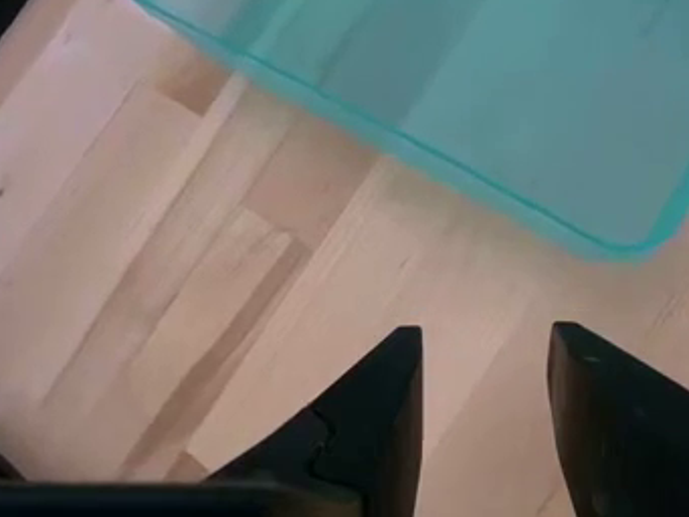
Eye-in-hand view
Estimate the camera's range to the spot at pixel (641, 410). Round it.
It's about 7 cm away.

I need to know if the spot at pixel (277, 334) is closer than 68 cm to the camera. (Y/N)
Y.

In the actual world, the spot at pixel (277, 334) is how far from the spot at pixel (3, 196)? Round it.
Around 18 cm, point to point.

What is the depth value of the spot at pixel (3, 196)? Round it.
It's 37 cm away.

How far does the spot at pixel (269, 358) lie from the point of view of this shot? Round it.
Maybe 30 cm.

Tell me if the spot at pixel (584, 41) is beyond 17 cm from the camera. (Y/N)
Y.

